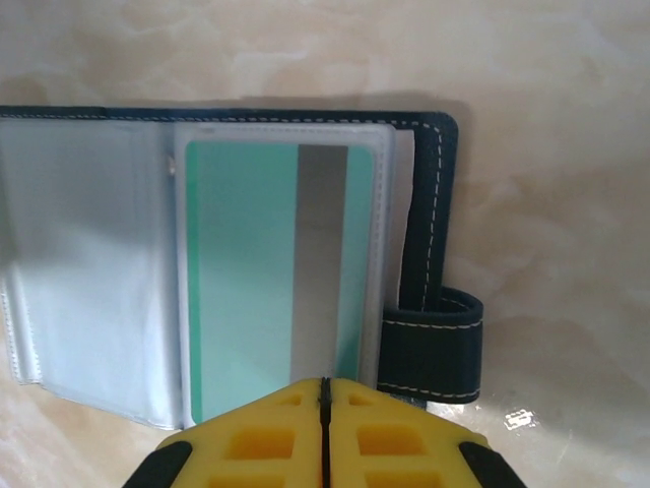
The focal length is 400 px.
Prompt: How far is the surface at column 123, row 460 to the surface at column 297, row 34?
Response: Roughly 162 mm

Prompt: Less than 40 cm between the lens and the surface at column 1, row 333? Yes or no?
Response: Yes

